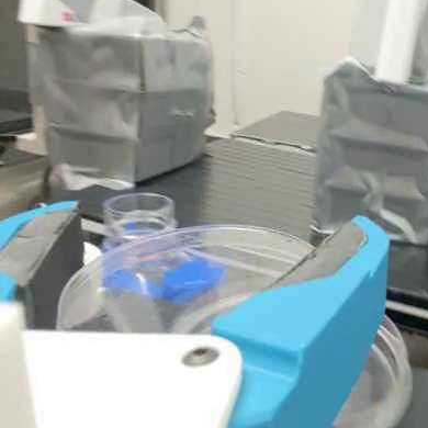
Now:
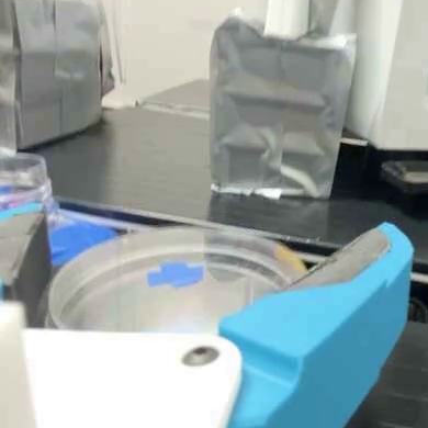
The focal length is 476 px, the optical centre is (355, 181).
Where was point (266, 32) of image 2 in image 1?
[377, 78]
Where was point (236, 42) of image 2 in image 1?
[347, 87]
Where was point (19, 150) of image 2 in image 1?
[137, 184]
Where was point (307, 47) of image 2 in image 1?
[416, 93]
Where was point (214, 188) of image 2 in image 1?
[313, 227]
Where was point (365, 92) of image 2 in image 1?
out of view
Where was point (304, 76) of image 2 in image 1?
[411, 121]
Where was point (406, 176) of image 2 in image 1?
out of view
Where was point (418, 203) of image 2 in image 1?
out of view
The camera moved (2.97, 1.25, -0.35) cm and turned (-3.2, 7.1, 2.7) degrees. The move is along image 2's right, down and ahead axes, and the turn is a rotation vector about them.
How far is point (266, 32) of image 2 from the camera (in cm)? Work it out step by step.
Same point in image 1: (377, 78)
Lens distortion: small
Corrected for the turn = (377, 78) rotated by (3.2, -7.1, -2.7) degrees = (312, 50)
Shift in x = 312 − 266 = 46 px
Pixels from centre = 312 − 355 = -43 px
Depth = (focal length × move right − pixels from centre × move ahead) ÷ shift = (476 × 2.97 − (-43) × (-0.35)) ÷ 46 = (1413.72 − 15.05) ÷ 46 = 1398.67 ÷ 46 = 30.4 cm
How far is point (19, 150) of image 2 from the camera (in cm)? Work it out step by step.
Same point in image 1: (137, 184)
Lens distortion: too large to triangulate
Depth by eye ≈ 36.6 cm
